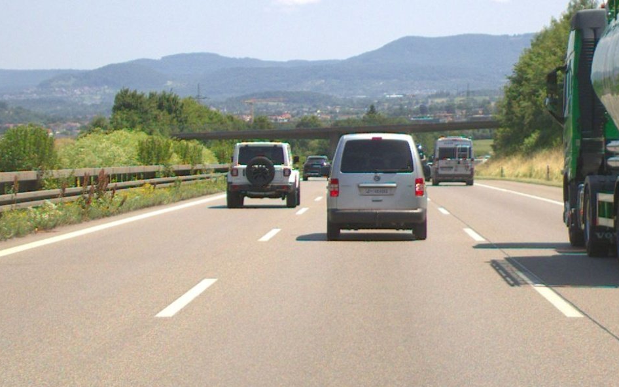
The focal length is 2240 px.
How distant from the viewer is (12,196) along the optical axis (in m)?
39.9

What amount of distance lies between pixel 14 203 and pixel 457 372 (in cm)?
2574

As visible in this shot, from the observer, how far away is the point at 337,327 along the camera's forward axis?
18.9 metres

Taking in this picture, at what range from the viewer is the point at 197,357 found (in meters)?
16.2

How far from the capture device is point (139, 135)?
7209 centimetres

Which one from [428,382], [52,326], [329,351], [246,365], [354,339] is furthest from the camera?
[52,326]

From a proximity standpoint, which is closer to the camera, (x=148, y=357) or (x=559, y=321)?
(x=148, y=357)

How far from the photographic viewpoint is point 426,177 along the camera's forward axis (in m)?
36.7

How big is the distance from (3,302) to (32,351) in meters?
5.51

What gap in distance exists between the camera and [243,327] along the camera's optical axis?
62.6 feet

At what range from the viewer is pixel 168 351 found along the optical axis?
1677 centimetres

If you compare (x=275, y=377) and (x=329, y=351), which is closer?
(x=275, y=377)

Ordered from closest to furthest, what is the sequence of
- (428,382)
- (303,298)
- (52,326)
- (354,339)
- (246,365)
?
(428,382) → (246,365) → (354,339) → (52,326) → (303,298)

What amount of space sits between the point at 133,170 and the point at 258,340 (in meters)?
44.8

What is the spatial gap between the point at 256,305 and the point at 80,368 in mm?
6053

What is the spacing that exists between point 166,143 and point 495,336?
56.0 meters

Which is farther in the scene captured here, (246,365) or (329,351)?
(329,351)

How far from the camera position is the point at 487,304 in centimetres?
2184

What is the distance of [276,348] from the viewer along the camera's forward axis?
17.0 metres

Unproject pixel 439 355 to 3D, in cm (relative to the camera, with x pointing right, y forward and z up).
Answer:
(95, 1642, -118)

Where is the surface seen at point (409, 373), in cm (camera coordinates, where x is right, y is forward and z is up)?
(68, 1524, -121)

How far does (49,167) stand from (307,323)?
2692cm

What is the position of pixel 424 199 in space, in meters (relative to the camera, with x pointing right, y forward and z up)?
(1.89, 36.75, -0.09)
